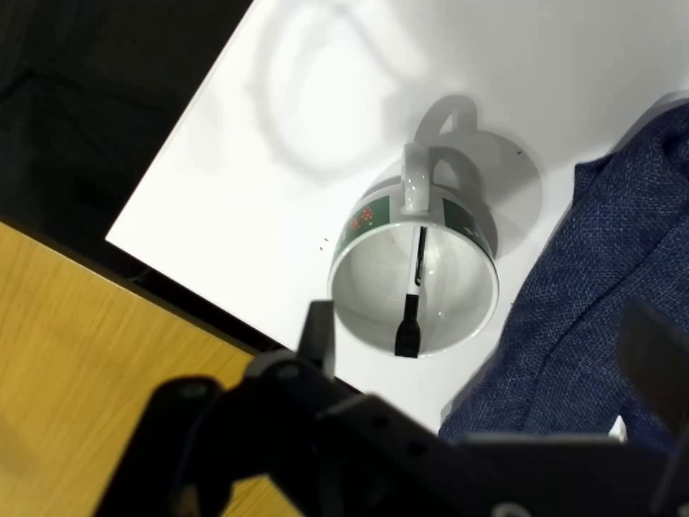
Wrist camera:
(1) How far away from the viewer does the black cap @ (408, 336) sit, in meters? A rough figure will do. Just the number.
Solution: 0.41
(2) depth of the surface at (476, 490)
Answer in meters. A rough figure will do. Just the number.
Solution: 0.07
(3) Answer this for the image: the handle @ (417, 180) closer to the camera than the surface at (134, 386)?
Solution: yes
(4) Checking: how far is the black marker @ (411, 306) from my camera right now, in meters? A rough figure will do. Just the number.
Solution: 0.42
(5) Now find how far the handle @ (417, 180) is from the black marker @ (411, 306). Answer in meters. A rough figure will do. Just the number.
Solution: 0.12
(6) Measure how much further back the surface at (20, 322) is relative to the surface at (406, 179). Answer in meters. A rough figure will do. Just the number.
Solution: 0.17
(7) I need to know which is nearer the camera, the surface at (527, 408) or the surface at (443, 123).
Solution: surface at (443, 123)
